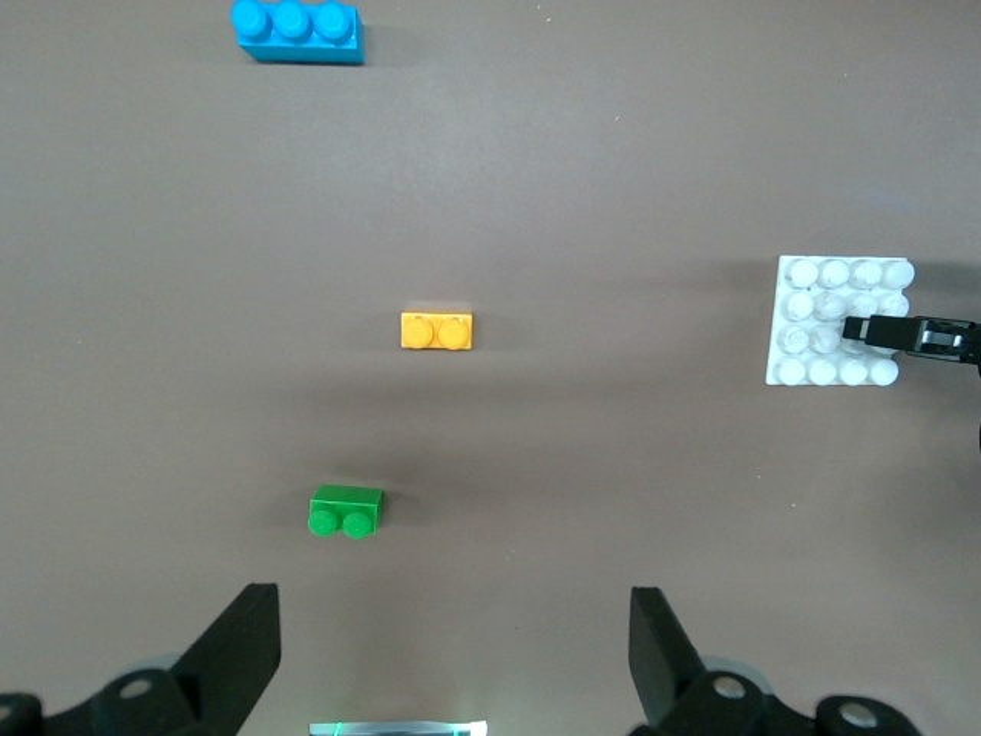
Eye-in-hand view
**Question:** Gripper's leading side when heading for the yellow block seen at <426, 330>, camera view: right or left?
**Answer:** left

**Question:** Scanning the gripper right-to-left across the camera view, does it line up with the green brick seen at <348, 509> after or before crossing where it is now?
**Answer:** after

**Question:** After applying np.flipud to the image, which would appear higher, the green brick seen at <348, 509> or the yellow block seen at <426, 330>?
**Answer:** the green brick

